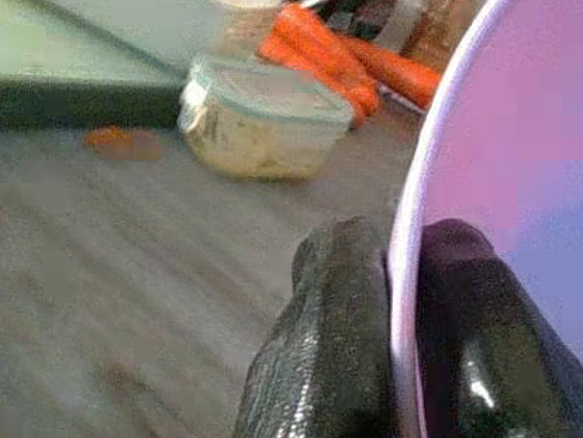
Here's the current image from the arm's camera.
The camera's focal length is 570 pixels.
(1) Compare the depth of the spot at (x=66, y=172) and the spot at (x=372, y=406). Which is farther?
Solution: the spot at (x=66, y=172)
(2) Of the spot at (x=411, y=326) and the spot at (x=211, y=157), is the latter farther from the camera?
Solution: yep
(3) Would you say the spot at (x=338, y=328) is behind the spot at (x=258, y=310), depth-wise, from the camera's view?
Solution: nope
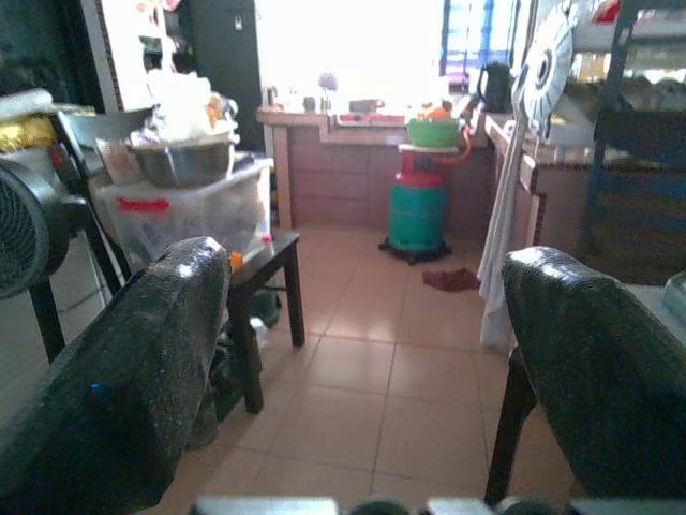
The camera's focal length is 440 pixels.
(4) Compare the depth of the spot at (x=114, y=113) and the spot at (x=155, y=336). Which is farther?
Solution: the spot at (x=114, y=113)
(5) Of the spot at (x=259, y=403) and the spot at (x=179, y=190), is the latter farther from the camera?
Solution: nope
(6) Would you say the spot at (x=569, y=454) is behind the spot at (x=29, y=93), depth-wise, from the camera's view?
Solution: nope
